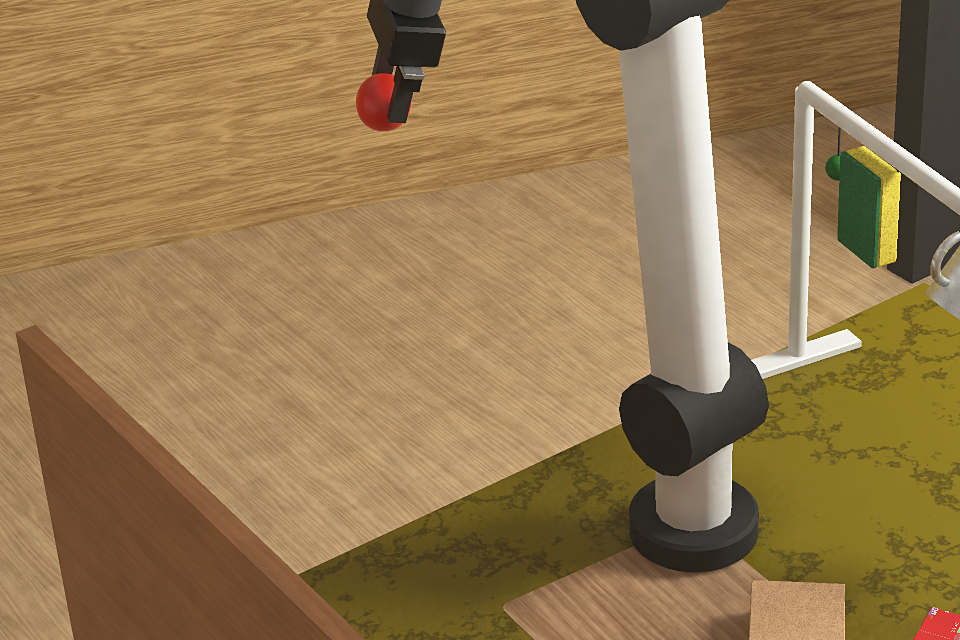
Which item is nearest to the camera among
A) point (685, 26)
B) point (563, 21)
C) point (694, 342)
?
point (685, 26)

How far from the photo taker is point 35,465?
388.4 cm

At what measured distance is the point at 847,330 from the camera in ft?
8.933

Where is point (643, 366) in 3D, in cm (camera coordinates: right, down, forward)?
(28.9, 8.2, 404.4)

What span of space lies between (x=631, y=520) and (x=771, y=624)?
0.226 meters

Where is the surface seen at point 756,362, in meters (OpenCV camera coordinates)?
(0.323, 0.050, 2.675)

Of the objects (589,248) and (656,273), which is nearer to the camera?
(656,273)

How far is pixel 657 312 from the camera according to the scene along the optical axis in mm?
2258

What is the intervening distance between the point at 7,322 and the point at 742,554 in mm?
2230

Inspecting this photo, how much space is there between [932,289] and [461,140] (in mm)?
2311

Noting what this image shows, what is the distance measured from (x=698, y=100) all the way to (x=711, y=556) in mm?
497

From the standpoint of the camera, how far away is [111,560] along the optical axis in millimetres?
2082

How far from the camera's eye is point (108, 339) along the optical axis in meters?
4.206

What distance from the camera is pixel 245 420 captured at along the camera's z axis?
3965 mm

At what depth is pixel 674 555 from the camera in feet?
7.756

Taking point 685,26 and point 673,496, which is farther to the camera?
point 673,496

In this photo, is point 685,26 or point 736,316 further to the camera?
point 736,316

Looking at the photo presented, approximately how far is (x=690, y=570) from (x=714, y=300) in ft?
0.994

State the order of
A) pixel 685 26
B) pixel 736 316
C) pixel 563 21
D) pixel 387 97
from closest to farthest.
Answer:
pixel 685 26, pixel 387 97, pixel 736 316, pixel 563 21

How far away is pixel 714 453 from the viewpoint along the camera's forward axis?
7.642 feet

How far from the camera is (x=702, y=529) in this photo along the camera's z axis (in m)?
2.377

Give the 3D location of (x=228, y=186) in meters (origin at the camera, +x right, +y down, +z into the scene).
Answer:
(-0.491, -0.261, 4.464)

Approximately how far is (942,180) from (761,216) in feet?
7.106
